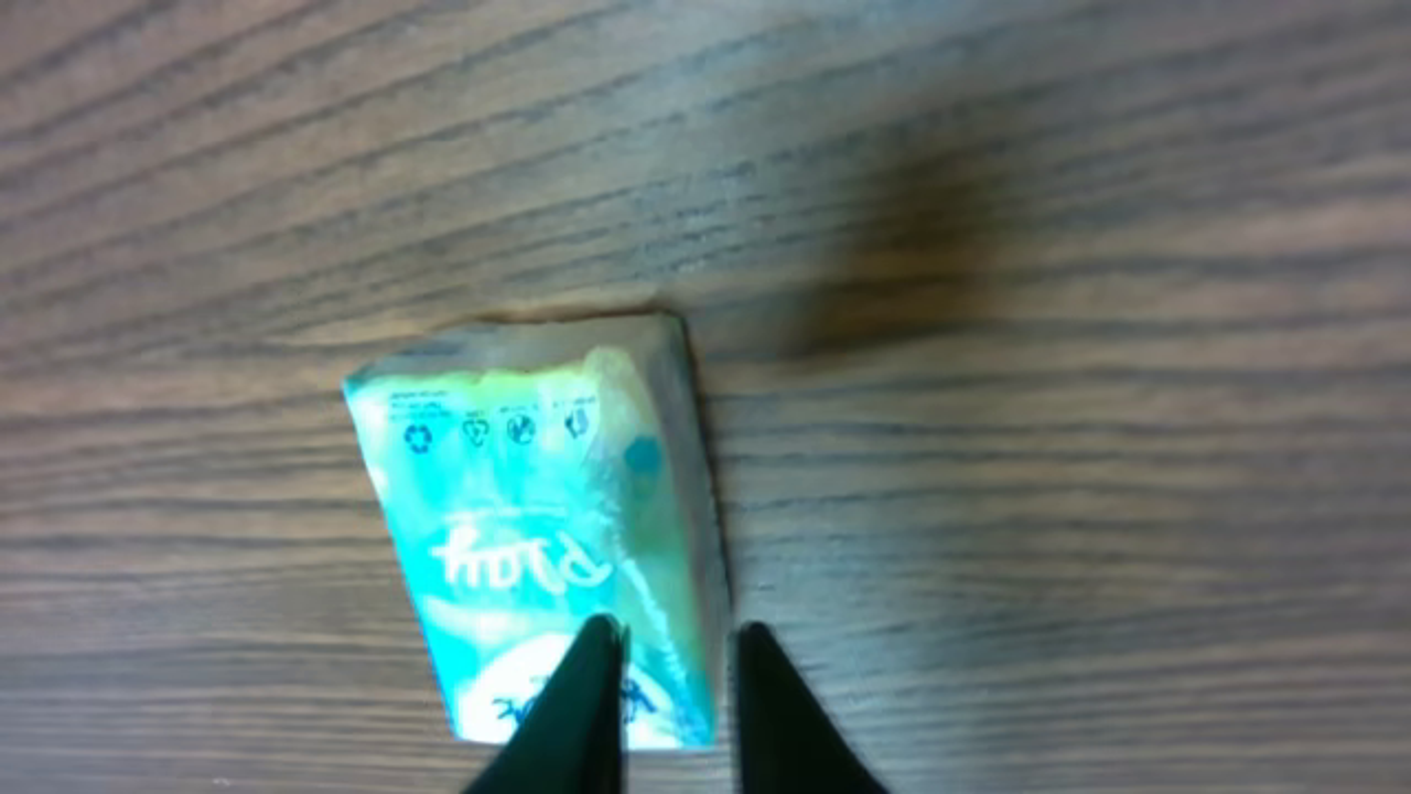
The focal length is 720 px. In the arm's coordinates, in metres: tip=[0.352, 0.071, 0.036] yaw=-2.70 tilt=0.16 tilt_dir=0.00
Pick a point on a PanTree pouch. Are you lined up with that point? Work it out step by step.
PanTree pouch: pixel (525, 420)
Spot straight below the gripper: (726, 525)
Offset right in the image ≈ -0.028 m
Offset up in the image ≈ 0.025 m
Image right, in the arm's axes = (cos(yaw), sin(yaw)) = (cos(-2.70), sin(-2.70)) = (-0.904, -0.427)
Image up, in the arm's axes = (-sin(yaw), cos(yaw)) = (0.427, -0.904)
Move = offset right × image right + offset up × image up = -0.028 × (-0.904, -0.427) + 0.025 × (0.427, -0.904) = (0.036, -0.011) m
Target = tip + move = (0.352, 0.071) + (0.036, -0.011) = (0.388, 0.060) m
Distance to move = √(0.036² + (-0.011)²) = 0.038 m
Lined up (within 0.02 m)? 0.038 ≥ 0.02, so no
